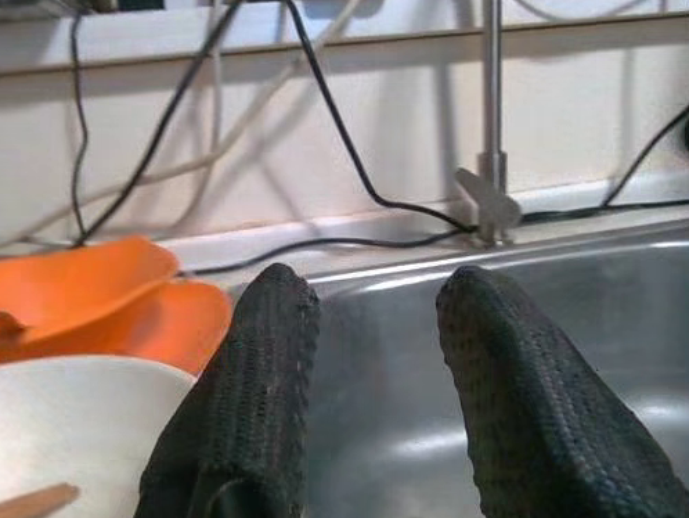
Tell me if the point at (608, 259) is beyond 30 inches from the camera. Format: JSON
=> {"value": false}
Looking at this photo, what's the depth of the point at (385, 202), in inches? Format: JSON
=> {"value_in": 19.5}
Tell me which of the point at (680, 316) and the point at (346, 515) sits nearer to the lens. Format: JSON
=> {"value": "point at (346, 515)"}
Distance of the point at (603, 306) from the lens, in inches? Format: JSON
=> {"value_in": 21.0}
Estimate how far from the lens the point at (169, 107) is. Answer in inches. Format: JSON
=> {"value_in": 17.0}
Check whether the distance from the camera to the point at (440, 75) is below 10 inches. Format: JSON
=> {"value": false}
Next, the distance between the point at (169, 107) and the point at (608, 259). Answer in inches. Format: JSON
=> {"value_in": 16.2}
